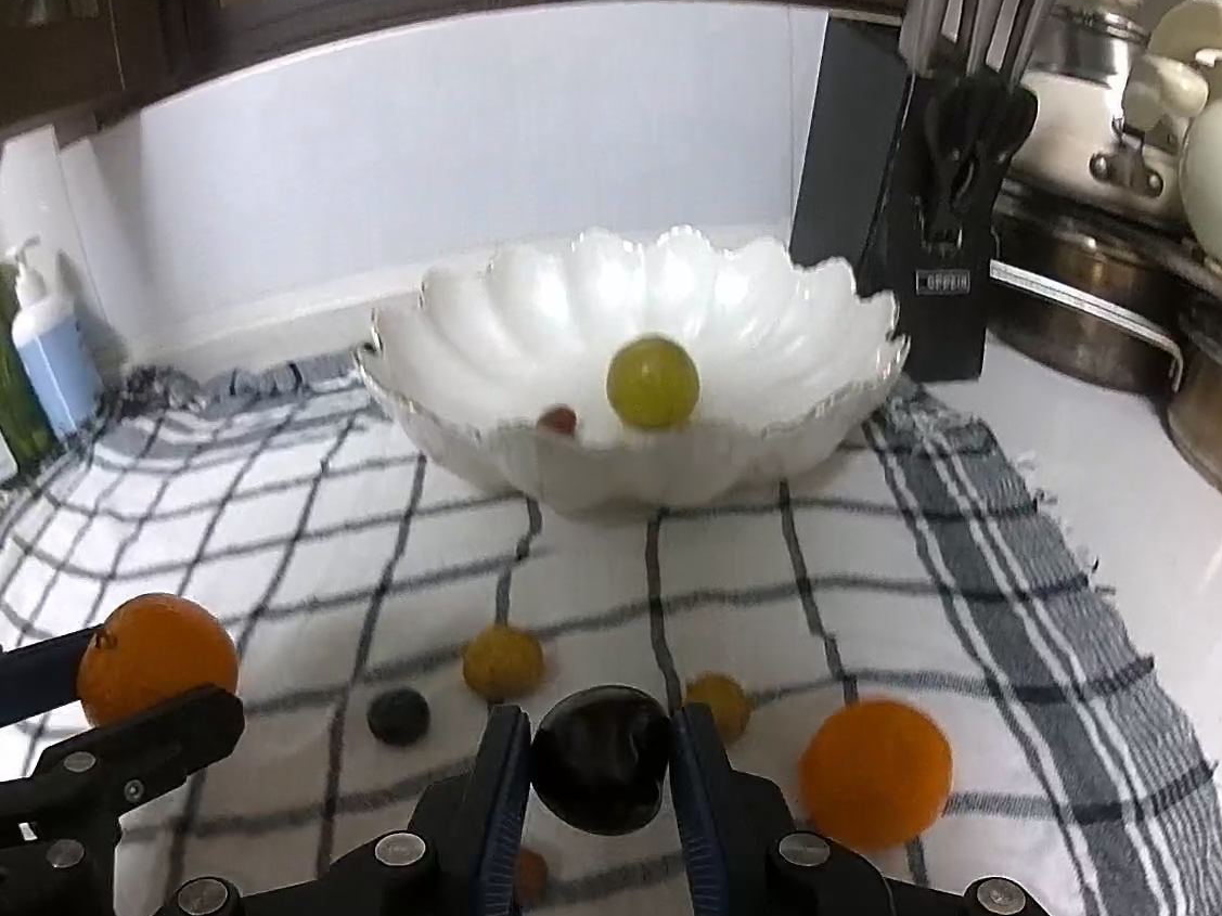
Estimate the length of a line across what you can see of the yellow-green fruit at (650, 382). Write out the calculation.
Actual size ≈ 4.6 cm
Edge pixels: (606, 382), (698, 382)
Size in the image = 698 - 606 = 92 px
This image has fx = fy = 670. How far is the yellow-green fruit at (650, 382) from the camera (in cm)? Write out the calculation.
Depth = focal length × actual size / size in the image = 670 × 4.6 / 92 = 33.5 cm
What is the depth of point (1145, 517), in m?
0.268
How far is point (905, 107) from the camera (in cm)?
26.3
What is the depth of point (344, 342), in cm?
47.5
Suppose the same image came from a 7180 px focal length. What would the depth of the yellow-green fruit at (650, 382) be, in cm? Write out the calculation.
Depth = focal length × actual size / size in the image = 7180 × 4.6 / 92 = 359.0 cm
